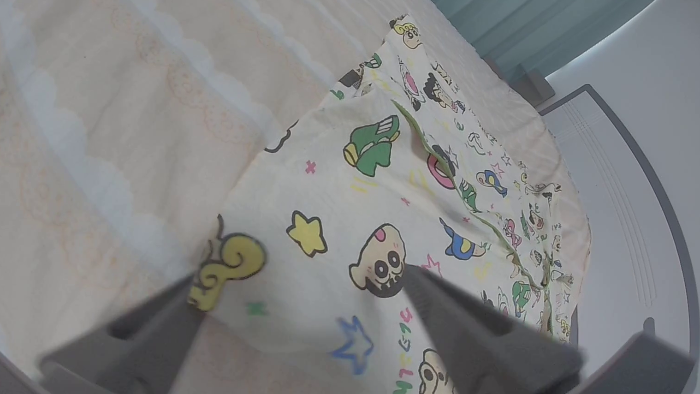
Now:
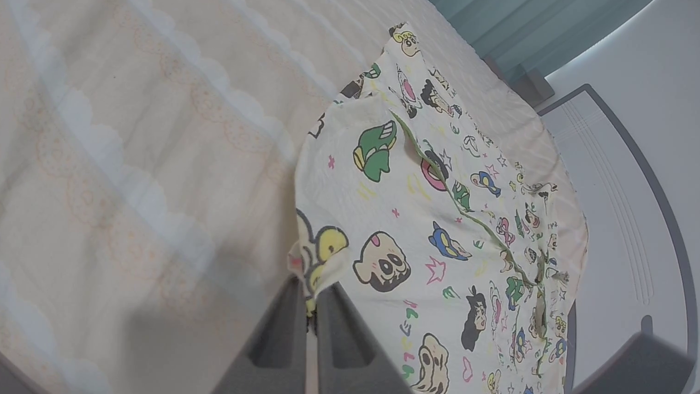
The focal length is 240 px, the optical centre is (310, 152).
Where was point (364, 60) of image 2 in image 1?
[364, 49]
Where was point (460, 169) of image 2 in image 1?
[466, 167]
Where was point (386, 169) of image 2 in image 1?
[385, 163]
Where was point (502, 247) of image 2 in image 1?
[509, 250]
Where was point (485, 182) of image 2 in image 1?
[491, 181]
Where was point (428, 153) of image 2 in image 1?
[435, 148]
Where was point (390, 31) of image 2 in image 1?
[391, 22]
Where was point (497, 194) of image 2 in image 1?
[503, 194]
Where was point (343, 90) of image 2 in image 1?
[342, 79]
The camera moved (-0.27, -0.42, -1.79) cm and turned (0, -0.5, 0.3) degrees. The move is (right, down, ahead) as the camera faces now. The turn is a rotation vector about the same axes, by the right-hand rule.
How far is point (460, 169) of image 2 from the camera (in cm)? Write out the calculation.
Match in image 1: (466, 167)
Lens distortion: too large to triangulate
Estimated depth ~ 26.2 cm
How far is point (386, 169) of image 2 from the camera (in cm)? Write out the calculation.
Match in image 1: (385, 163)
Lens distortion: small
With the camera's turn undone = (385, 163) rotated by (0, 0.5, -0.3) degrees = (387, 163)
Shift in y = 163 - 169 = -6 px, too small to triangulate
Estimated depth ~ 17.4 cm
